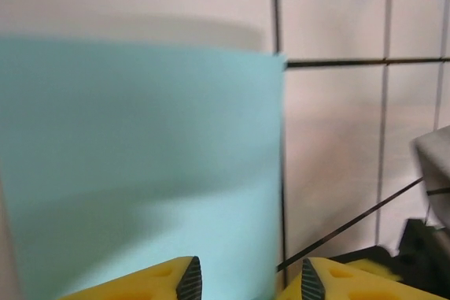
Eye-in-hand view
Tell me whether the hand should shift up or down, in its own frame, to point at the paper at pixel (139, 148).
up

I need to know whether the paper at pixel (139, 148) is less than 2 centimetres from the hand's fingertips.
no

